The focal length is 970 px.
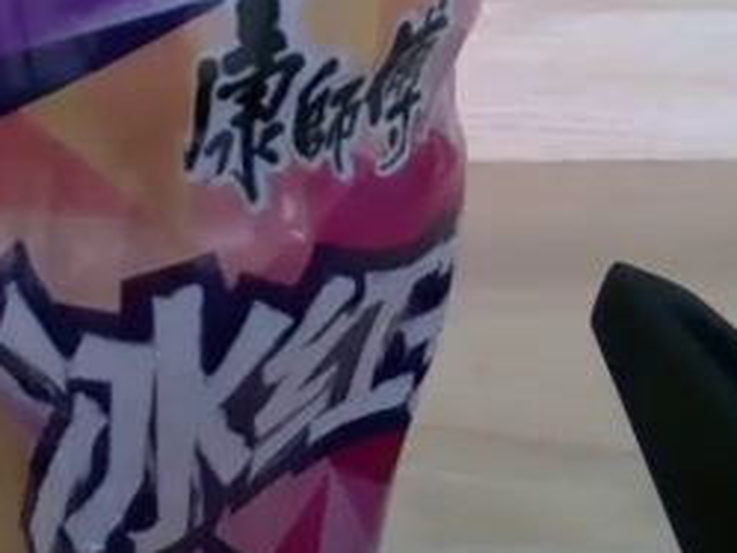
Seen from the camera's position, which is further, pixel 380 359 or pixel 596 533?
pixel 596 533

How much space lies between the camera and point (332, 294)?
72 mm

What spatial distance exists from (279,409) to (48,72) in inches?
1.20

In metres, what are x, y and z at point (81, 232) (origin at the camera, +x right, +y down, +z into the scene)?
(-0.019, -0.003, 0.063)

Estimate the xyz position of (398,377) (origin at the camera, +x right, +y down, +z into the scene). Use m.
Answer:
(0.002, 0.008, 0.081)

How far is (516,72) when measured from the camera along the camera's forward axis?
0.456 metres

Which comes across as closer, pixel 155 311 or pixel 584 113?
pixel 155 311

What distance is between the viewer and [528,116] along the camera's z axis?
1.527 ft

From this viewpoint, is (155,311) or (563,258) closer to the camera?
(155,311)

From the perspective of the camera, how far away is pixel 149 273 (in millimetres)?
65

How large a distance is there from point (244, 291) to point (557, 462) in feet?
0.729

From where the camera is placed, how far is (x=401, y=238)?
7.4 cm

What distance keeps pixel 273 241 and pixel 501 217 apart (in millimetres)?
364

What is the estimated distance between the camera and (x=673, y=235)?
0.411 metres

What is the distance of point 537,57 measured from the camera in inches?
17.85

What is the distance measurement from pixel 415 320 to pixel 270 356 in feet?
0.045

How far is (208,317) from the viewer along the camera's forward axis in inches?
2.66

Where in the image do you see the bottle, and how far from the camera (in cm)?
(161, 400), 7.0 cm
